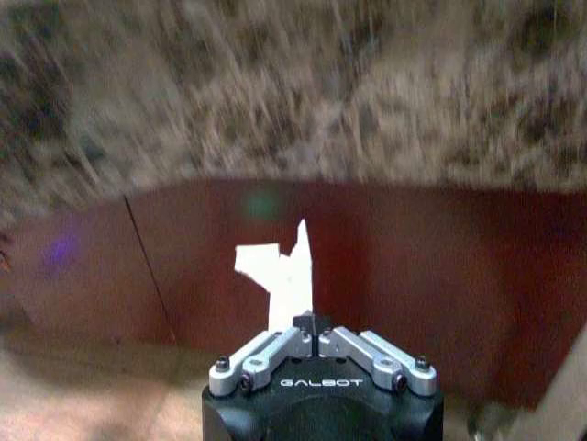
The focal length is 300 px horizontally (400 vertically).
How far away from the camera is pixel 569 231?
38.2 cm

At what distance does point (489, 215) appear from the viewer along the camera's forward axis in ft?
1.309

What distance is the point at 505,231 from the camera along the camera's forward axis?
0.405m

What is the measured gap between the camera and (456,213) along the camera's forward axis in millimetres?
410

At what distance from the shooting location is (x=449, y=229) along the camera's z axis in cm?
42.0
